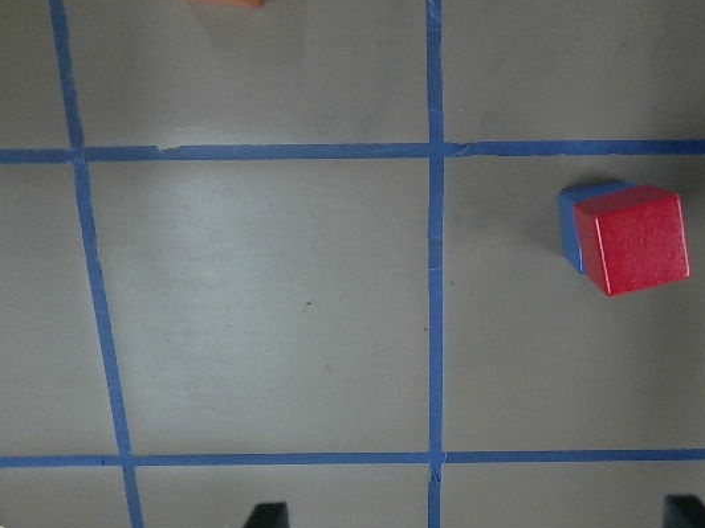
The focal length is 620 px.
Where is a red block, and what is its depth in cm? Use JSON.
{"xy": [631, 234], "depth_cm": 34.3}
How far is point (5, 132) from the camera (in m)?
0.417
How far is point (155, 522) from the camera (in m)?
0.507
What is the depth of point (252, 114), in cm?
41.5
